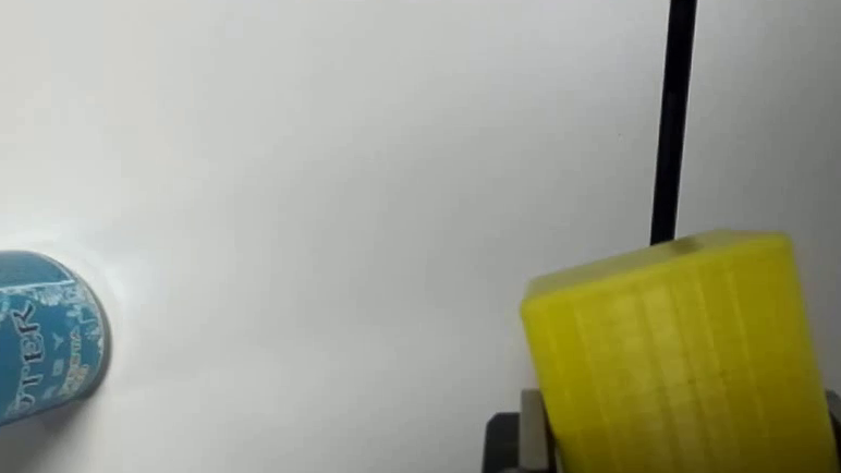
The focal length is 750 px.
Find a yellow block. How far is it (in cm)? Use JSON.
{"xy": [667, 330], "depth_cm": 14.3}
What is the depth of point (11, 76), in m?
0.29
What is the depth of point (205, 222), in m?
0.29
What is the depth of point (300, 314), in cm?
29.3
